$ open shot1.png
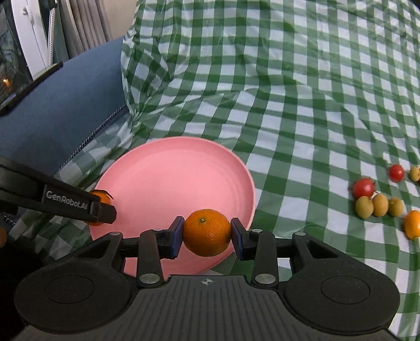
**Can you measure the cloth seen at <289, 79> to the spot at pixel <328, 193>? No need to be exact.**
Approx. 277 mm

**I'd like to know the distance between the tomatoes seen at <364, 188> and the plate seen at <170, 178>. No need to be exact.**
Approx. 262 mm

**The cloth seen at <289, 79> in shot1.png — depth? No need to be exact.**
Approx. 367 mm

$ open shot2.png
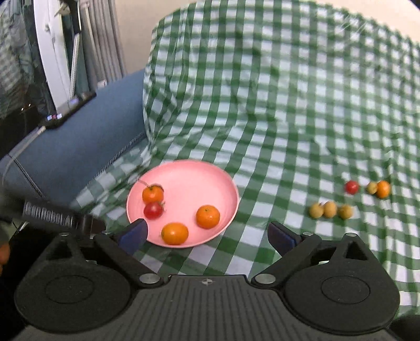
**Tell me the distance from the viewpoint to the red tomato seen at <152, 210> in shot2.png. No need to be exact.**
Approx. 318 mm

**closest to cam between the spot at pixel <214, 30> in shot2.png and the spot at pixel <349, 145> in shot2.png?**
The spot at pixel <349, 145> in shot2.png

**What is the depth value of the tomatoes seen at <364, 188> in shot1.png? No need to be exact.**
Approx. 201 mm

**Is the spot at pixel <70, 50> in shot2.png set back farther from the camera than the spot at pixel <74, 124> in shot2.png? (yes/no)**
Yes

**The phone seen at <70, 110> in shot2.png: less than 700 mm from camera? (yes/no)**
Yes

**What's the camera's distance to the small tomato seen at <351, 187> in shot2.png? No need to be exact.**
Approx. 335 mm

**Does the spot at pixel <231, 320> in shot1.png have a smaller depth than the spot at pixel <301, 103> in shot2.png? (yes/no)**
Yes

